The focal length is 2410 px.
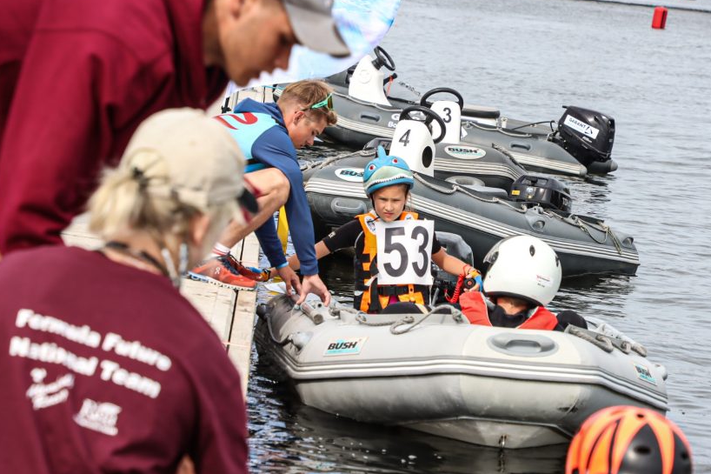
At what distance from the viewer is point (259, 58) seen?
16.3 feet

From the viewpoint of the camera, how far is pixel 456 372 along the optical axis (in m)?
11.7

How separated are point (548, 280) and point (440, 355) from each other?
5.10 ft

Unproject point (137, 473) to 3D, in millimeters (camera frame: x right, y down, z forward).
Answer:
(-361, 392, 4002)

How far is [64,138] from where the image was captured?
15.2ft

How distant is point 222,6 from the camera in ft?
16.3

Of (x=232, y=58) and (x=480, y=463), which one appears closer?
(x=232, y=58)

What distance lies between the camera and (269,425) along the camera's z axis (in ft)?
41.6

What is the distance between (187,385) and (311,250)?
29.4 feet

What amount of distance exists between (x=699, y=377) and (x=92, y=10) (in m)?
12.7

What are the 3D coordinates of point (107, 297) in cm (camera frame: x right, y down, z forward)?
(-41, 10, 397)

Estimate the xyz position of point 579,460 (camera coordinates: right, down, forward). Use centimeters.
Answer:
(63, 63, 677)

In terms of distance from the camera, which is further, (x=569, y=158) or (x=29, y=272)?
(x=569, y=158)

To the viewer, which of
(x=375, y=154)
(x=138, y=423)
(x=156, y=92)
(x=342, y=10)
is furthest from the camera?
(x=375, y=154)

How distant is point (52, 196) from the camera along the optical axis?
4.66m

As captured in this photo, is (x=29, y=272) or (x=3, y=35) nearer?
(x=29, y=272)

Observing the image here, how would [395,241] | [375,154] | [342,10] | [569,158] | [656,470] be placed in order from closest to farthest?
1. [656,470]
2. [342,10]
3. [395,241]
4. [375,154]
5. [569,158]

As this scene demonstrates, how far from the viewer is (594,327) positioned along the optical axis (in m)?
14.7

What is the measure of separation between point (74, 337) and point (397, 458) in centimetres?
831

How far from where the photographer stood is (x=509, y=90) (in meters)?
58.1

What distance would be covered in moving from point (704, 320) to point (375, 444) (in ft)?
28.7

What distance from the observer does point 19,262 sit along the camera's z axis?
13.4 ft

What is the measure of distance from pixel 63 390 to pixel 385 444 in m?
8.59
